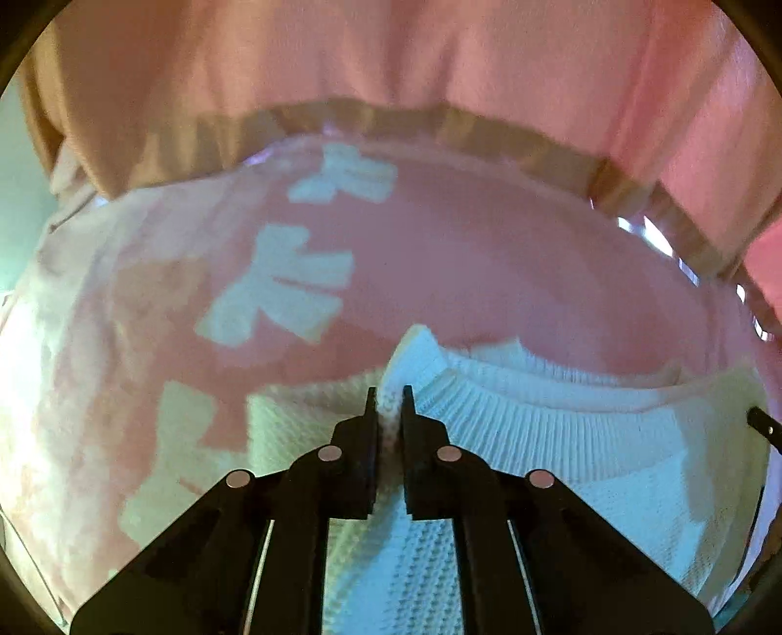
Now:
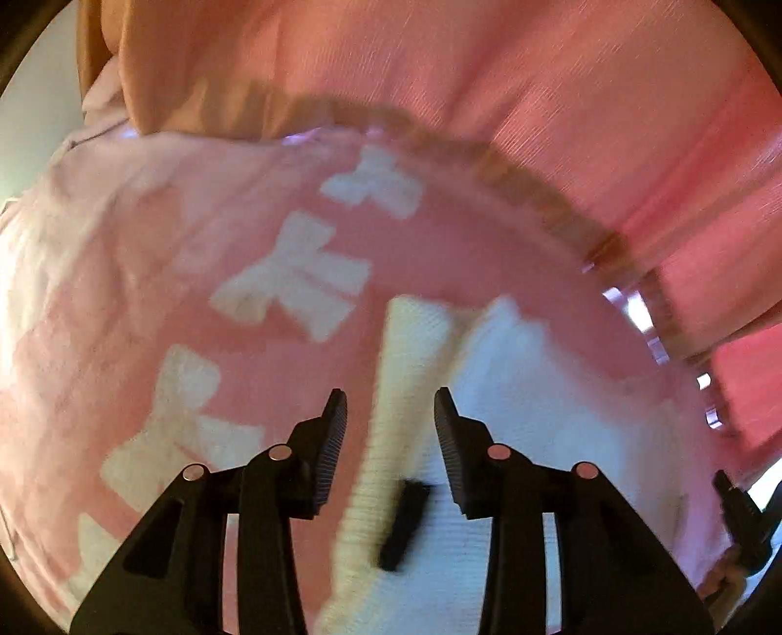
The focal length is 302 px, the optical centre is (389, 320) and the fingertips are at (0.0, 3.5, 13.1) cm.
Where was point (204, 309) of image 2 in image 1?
[190, 340]
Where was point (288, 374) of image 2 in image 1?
[284, 384]
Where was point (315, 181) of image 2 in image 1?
[280, 192]
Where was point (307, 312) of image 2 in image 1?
[294, 316]
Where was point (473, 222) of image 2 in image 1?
[454, 187]
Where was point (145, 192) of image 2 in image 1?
[121, 248]
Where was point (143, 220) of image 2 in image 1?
[123, 274]
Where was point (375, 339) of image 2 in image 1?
[372, 326]
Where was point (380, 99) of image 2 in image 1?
[321, 93]
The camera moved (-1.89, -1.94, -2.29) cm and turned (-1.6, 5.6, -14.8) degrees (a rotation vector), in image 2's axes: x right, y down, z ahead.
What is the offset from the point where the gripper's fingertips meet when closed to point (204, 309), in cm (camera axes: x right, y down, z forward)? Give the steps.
Match in image 1: (190, 340)
Lens distortion: too large to triangulate
Depth ≈ 17.3 cm
Right of the camera ≈ -12.3 cm
Down from the camera ≈ -0.7 cm
Offset = (right, down, depth) - fingertips = (-12.3, -0.7, 17.3) - (0.0, 3.5, 13.1) = (-12.3, -4.2, 4.2) cm
If I closed now, would that point be between the fingertips? no
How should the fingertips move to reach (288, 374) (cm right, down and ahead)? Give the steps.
Match in image 1: (284, 384)
Lens distortion: small
Without the rotation = (284, 384) rotated by (1.6, -5.6, 14.8) degrees = (238, 344)
Disparity in x = 238 - 288 = -50 px
Pixels from centre = 238 - 389 = -151 px
Depth = (focal length * move right - pixels from centre * move ahead) / disparity = (302 * (-1.89) - (-151) * (-2.29)) / (-50) = (-570.78 - 345.79) / (-50) = -916.57 / (-50) = 18.3 cm
Right of the camera ≈ -6.5 cm
Down from the camera ≈ 3.5 cm
Offset = (right, down, depth) - fingertips = (-6.5, 3.5, 18.3) - (0.0, 3.5, 13.1) = (-6.5, 0.0, 5.2) cm
If I closed now, would that point be between the fingertips? no
